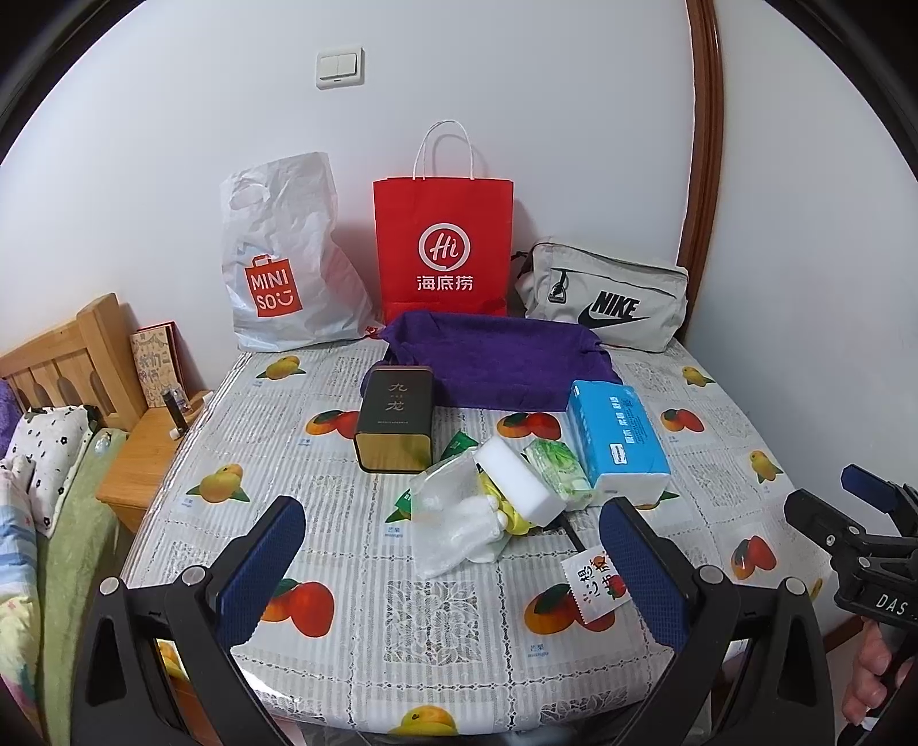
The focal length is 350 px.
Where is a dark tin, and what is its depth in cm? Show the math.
Pixel: (396, 419)
Endpoints: (357, 419), (432, 420)
Size in the image = sqrt((432 - 357)^2 + (420 - 419)^2) = 75 px
Actual size: about 7.8 cm
Distance = focal length * actual size / size in the image = 350 * 7.8 / 75 = 36.4 cm
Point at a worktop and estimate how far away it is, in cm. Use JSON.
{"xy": [367, 683], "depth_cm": 20.3}
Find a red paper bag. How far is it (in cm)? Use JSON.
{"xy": [442, 247], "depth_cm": 54.8}
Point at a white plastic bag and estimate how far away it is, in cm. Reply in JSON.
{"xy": [281, 258], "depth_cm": 44.6}
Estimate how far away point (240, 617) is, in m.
0.06
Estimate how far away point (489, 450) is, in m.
0.31
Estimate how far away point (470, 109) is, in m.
0.50
